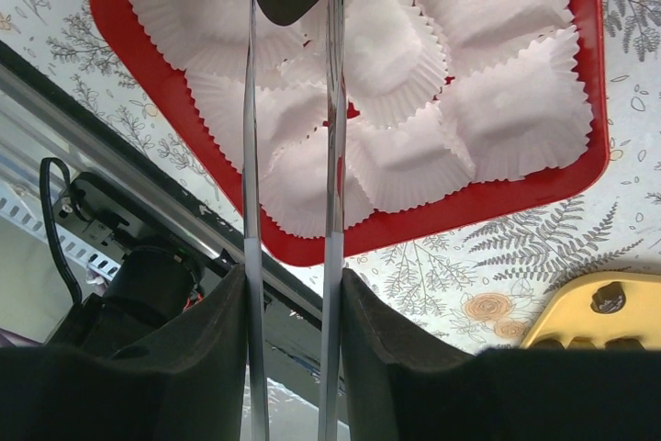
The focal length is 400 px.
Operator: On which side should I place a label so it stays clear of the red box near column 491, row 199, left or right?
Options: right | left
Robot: left
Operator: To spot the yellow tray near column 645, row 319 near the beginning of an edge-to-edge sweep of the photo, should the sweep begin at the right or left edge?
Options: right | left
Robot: right
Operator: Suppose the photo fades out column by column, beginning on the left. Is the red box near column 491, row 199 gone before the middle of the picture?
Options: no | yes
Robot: no
